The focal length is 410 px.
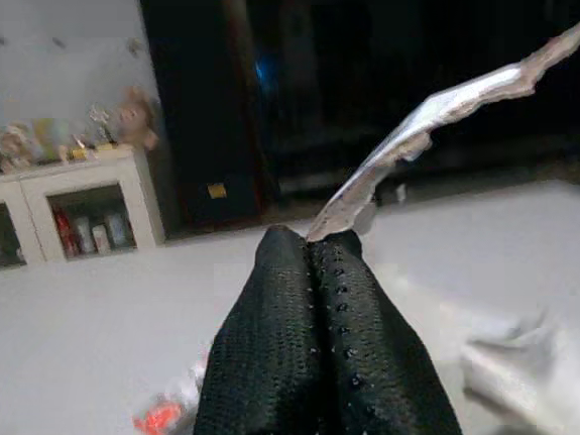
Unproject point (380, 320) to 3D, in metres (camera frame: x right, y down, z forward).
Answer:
(0.014, 0.016, 0.064)

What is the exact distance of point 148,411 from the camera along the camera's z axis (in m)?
0.285

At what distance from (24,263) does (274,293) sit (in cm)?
137.7

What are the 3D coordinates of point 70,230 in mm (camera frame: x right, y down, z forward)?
(-650, 39, 1187)

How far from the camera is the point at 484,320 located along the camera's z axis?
320 millimetres

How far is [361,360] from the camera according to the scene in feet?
0.191

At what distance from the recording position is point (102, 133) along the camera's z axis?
4.156 ft

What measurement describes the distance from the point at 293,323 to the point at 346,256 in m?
0.023

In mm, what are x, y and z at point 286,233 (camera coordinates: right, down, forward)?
(-1, 3, 88)

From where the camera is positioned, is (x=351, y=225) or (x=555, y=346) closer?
(x=351, y=225)

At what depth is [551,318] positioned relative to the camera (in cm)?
30.6

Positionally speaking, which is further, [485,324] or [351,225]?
[485,324]

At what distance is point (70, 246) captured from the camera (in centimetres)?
119.5

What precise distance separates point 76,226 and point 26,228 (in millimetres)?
134

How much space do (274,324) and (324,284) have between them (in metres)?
0.015

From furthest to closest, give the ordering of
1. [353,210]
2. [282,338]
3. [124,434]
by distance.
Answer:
[124,434] > [353,210] > [282,338]

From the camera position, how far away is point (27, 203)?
1138 mm

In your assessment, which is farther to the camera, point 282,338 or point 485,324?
point 485,324

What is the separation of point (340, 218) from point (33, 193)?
4.177 ft

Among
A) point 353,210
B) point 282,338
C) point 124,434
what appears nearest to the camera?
point 282,338

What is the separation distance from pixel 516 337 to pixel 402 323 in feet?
0.894

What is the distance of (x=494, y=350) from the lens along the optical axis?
28.2 cm

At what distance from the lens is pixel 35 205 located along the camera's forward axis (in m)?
1.141
